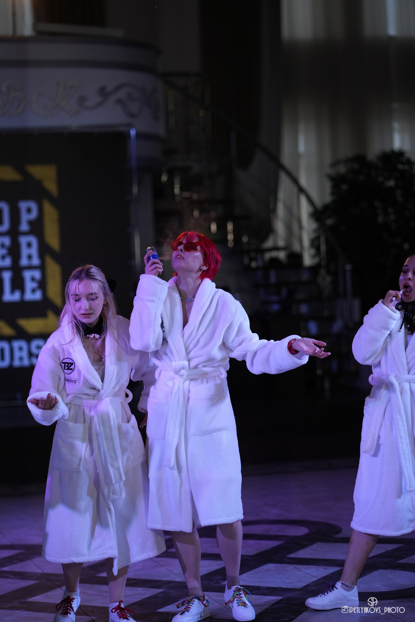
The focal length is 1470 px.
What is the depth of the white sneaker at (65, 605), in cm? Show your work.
Edge pixels: (78, 589), (73, 621)
Physical size across the view ~ 14.4 cm
Size in pixels = sqrt((78 - 73)**2 + (621 - 589)**2) = 32 px
Depth = focal length * physical size / size in pixels = 1470 * 14.4 / 32 = 661.5 cm
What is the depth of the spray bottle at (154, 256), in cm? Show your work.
Edge pixels: (154, 247), (159, 274)
Physical size across the view ~ 12.0 cm
Size in pixels = sqrt((159 - 154)**2 + (274 - 247)**2) = 27 px
Depth = focal length * physical size / size in pixels = 1470 * 12.0 / 27 = 653.3 cm
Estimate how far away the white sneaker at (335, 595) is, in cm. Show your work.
Edge pixels: (305, 601), (358, 594)
Physical size across the view ~ 23.6 cm
Size in pixels = sqrt((358 - 305)**2 + (601 - 594)**2) = 53 px
Depth = focal length * physical size / size in pixels = 1470 * 23.6 / 53 = 654.6 cm
